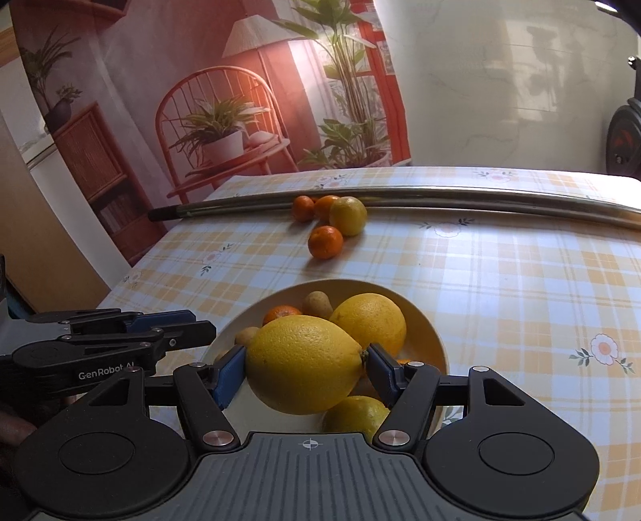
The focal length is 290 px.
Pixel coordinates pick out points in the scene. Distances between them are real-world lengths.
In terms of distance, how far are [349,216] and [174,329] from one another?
0.231m

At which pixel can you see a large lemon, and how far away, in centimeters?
(303,363), 12.0 centimeters

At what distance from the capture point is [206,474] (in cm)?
4.6

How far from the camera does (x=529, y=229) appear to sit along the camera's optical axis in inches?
10.62

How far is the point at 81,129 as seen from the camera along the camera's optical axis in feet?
2.222

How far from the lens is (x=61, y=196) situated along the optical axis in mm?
813

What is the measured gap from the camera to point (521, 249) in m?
0.255

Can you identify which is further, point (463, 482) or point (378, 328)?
point (378, 328)

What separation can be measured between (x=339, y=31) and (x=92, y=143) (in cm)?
93.5

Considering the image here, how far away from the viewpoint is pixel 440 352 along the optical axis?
0.603 ft

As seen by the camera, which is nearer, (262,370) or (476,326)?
(262,370)

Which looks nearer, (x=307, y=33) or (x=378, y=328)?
(x=378, y=328)

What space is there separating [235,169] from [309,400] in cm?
98.4

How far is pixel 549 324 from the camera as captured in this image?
18.7cm

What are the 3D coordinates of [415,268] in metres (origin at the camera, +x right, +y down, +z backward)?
(0.109, -0.012, -0.287)

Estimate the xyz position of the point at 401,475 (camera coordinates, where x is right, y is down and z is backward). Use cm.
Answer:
(1.8, 3.7, -4.6)

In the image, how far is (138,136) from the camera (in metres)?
0.788

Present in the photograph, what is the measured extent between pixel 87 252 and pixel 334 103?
1141 millimetres

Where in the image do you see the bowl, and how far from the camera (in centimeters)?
[435, 341], 19.3 centimeters
